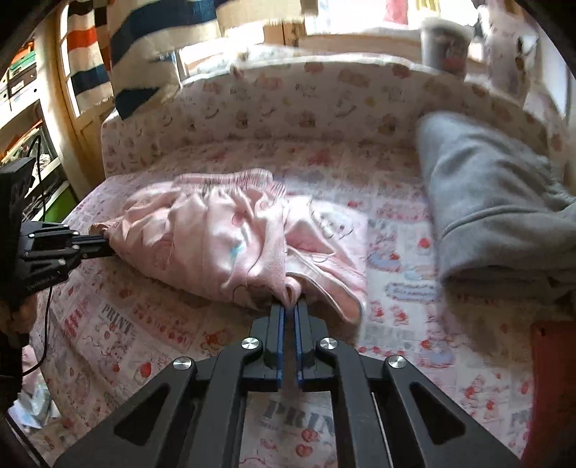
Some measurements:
Tell me how far into the scene the padded wall at (324, 104) sits, measured from the camera. Answer in a sentence.
Looking through the camera, the padded wall at (324, 104) is about 295 mm away.
Distance of pixel (310, 398) from the lens? Answer in a sentence.
The camera depth at pixel (310, 398) is 101 mm.
Can you estimate how far pixel (303, 180) is from the padded wall at (324, 104)? Answer in a sentence.
Going straight from the padded wall at (324, 104) to pixel (303, 180) covers 152 mm.
Give me the range from the camera to pixel (303, 180). Answer in a sentence.
The depth of pixel (303, 180) is 255 mm.
I'm wondering how far pixel (118, 133) is from pixel (310, 398). Answer in a sentence.
Pixel (310, 398) and pixel (118, 133) sit about 734 mm from each other.
Of the two, pixel (118, 133) and pixel (338, 205), which one is farther back? Answer in a sentence.
Comparing pixel (118, 133) with pixel (338, 205), the object at greater depth is pixel (118, 133).
Identify whichever of pixel (138, 220) and pixel (287, 345) lies farther from the camera. Answer in a sentence.
Between pixel (287, 345) and pixel (138, 220), the one that lies farther from the camera is pixel (138, 220).
